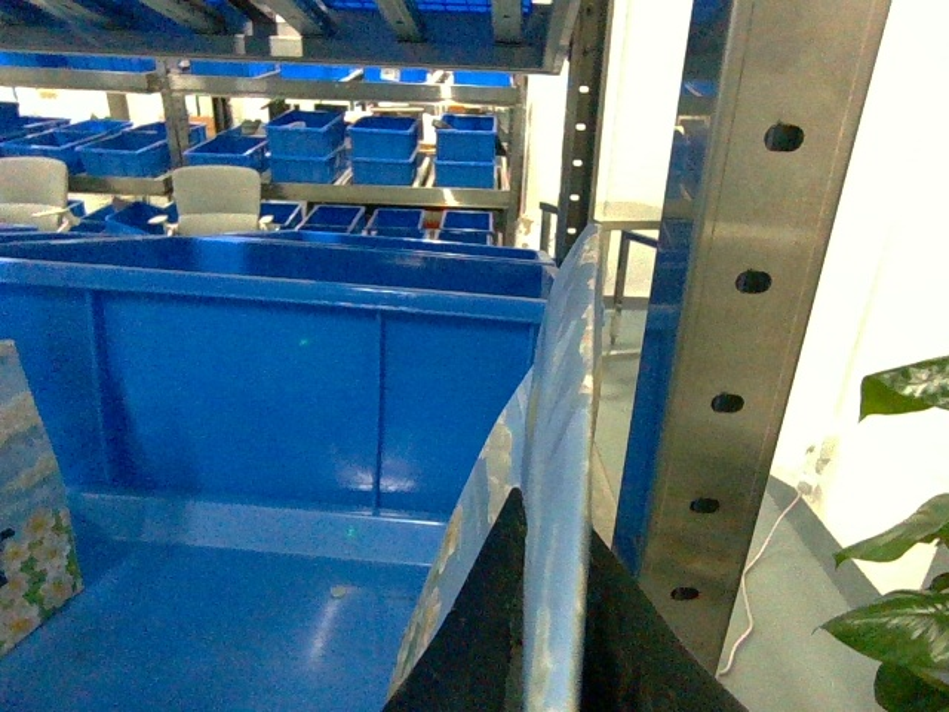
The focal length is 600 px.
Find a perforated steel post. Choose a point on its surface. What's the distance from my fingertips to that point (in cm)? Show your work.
Where the fingertips would meet: at (541, 502), depth ~ 10.1 cm
Perforated steel post: at (742, 341), depth ~ 22.3 cm
Ahead = object depth - fingertip depth = 22.3 - 10.1 = 12.2 cm
Right of the fingertips ~ 8.6 cm
Down from the fingertips ~ -3.3 cm
Straight-line distance = sqrt(ahead**2 + right**2 + down**2) = sqrt(12.2**2 + 8.6**2 + (-3.3)**2) = 15.3 cm
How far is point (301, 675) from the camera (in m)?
0.315
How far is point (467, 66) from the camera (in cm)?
89.2
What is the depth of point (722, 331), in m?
0.221
